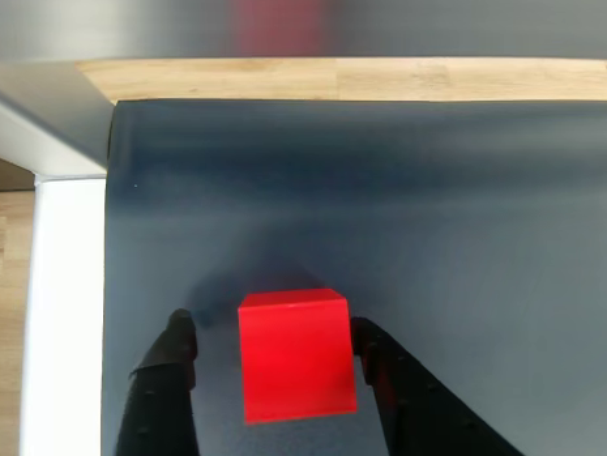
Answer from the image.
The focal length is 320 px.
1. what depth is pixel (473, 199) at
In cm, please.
Looks like 17.2 cm.
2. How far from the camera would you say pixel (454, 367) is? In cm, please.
It's about 16.0 cm away.
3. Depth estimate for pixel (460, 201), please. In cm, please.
Maybe 17.1 cm.
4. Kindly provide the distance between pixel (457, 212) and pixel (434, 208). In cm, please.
About 1.3 cm, straight-line.
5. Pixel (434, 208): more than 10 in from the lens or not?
no
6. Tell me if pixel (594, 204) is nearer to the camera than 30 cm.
yes
